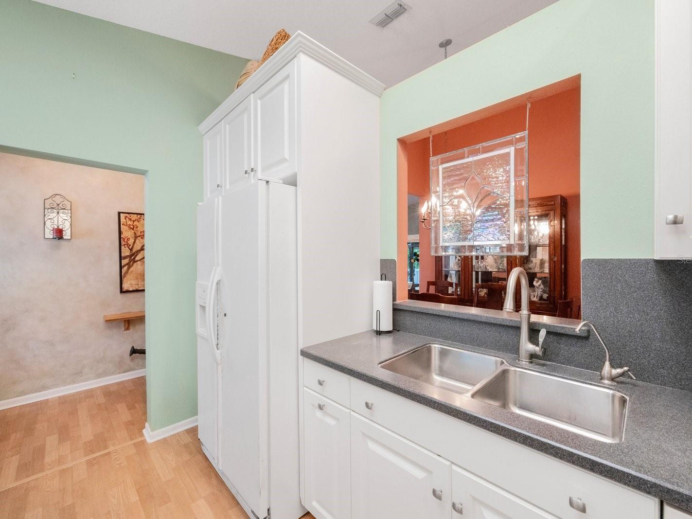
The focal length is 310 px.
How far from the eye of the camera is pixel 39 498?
5.84 ft

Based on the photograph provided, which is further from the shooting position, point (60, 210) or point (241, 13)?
point (60, 210)

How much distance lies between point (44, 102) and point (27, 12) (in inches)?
22.8

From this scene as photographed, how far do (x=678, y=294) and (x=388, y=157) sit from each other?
5.01 feet

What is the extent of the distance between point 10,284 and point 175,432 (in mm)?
2295

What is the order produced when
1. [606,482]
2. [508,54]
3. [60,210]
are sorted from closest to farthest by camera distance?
[606,482], [508,54], [60,210]

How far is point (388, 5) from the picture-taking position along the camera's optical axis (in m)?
2.10

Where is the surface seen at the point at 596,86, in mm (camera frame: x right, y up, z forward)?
(1033, 713, 1312)

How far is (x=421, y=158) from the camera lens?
4.76 m

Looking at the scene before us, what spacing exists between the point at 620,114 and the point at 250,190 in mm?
1623

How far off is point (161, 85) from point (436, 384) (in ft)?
9.93

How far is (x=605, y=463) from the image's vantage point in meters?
0.74

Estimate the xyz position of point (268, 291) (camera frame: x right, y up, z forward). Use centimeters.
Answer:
(-40, -16, 156)

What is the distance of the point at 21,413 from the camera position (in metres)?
2.74

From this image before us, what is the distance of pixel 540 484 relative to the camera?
86cm

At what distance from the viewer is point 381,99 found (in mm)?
2103

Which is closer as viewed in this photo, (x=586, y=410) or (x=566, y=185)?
(x=586, y=410)

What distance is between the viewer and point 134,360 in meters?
3.60

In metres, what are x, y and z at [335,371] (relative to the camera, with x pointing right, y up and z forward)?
(-0.05, -0.53, 1.47)

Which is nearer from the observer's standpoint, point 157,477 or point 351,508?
point 351,508

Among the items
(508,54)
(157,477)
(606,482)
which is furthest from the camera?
(157,477)

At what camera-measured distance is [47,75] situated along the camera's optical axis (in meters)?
2.01

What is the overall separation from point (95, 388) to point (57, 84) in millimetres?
3019
